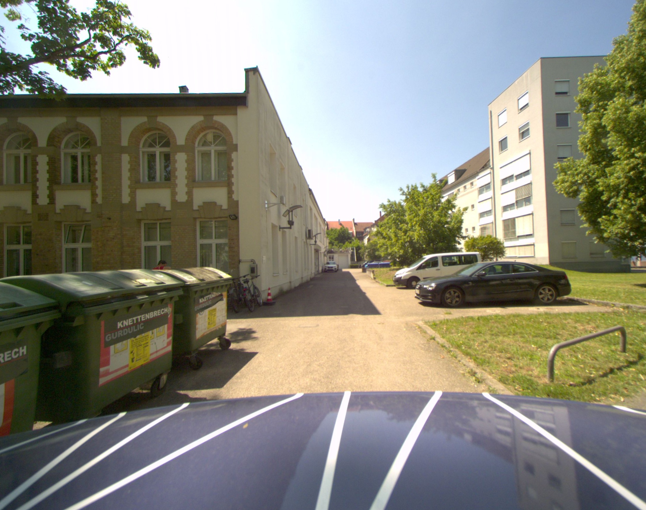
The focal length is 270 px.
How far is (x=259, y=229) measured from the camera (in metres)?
10.2

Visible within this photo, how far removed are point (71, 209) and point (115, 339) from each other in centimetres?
1100

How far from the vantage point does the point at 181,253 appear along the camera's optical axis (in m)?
10.5

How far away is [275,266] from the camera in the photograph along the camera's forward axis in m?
12.9

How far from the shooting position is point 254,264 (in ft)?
33.2

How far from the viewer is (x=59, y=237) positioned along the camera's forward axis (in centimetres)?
1111

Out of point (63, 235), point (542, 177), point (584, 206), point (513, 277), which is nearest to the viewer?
point (513, 277)

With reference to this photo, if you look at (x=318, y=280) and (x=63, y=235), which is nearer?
(x=63, y=235)

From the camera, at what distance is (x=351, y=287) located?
17.3m

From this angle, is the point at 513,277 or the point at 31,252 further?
the point at 31,252

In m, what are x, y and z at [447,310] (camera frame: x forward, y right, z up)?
(7.55, 3.68, -1.63)

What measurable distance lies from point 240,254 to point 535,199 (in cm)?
2833

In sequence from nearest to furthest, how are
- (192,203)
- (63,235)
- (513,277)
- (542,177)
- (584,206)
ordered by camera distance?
(513,277) < (192,203) < (63,235) < (584,206) < (542,177)

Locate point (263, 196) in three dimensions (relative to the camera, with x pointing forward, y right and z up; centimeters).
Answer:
(1077, -225, 229)

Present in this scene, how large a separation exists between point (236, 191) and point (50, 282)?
752 centimetres

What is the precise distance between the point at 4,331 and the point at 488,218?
1496 inches

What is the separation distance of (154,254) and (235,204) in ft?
13.1

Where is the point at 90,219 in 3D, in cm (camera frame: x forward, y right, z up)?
(1077, -843, 130)

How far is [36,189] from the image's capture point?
10935mm

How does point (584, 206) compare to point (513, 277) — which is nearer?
point (513, 277)

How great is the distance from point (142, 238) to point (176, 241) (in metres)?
1.52

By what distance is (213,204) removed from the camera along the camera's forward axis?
1048 cm

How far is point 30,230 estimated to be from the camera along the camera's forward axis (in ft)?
36.6
